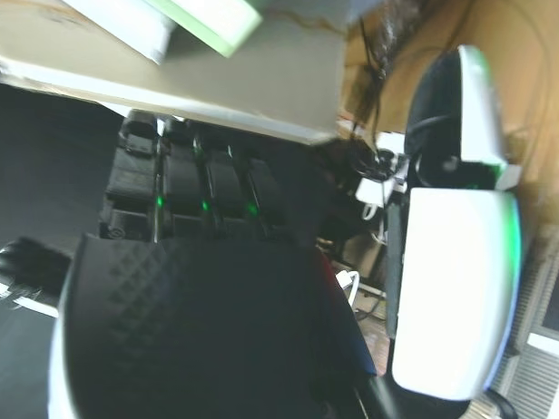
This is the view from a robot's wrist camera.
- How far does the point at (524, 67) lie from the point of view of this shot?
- ~0.448m
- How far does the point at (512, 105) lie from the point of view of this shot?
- ~0.435m
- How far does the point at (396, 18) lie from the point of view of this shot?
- ~0.660m
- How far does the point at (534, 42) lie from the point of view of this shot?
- ~0.453m
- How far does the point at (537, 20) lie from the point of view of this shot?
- ~0.460m
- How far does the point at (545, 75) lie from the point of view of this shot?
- ~0.440m
